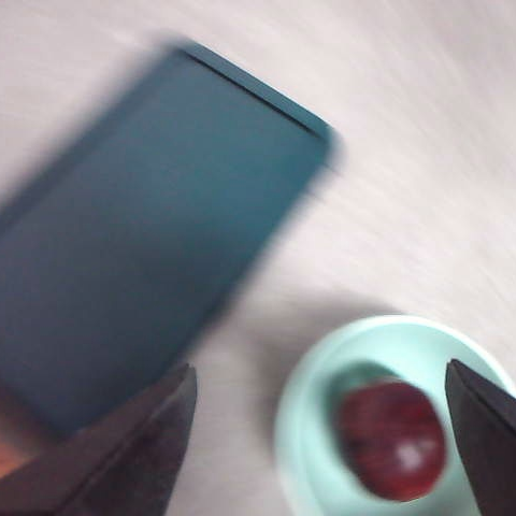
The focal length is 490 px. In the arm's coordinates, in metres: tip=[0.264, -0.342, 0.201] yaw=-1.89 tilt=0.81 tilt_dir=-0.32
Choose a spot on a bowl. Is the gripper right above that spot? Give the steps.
Bowl: pixel (305, 430)
Going straight down, the gripper lands at: (326, 443)
Offset right in the picture ≈ -0.012 m
Offset up in the picture ≈ 0.007 m
Picture right, in the arm's axes = (cos(yaw), sin(yaw)) = (cos(-1.89), sin(-1.89)) = (-0.314, -0.949)
Picture up, in the arm's axes = (-sin(yaw), cos(yaw)) = (0.949, -0.314)
Move = offset right * picture right + offset up * picture up = -0.012 * (-0.314, -0.949) + 0.007 * (0.949, -0.314) = (0.010, 0.009) m
New position = tip + move = (0.264, -0.342) + (0.010, 0.009) = (0.274, -0.333) m
Length of the move = sqrt(0.010^2 + 0.009^2) = 0.013 m
Lined up (within 0.02 m)? 0.013 < 0.02, so yes
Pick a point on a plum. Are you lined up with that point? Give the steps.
Plum: pixel (392, 439)
Going straight down, the gripper lands at: (326, 443)
Offset right in the picture ≈ 0.032 m
Offset up in the picture ≈ -0.003 m
Picture right, in the arm's axes = (cos(yaw), sin(yaw)) = (cos(-1.89), sin(-1.89)) = (-0.314, -0.949)
Picture up, in the arm's axes = (-sin(yaw), cos(yaw)) = (0.949, -0.314)
Move = offset right * picture right + offset up * picture up = 0.032 * (-0.314, -0.949) + (-0.003) * (0.949, -0.314) = (-0.013, -0.029) m
New position = tip + move = (0.264, -0.342) + (-0.013, -0.029) = (0.251, -0.371) m
Length of the move = sqrt((-0.013)^2 + (-0.029)^2) = 0.032 m
Lined up (within 0.02 m)? 0.032 >= 0.02, so no
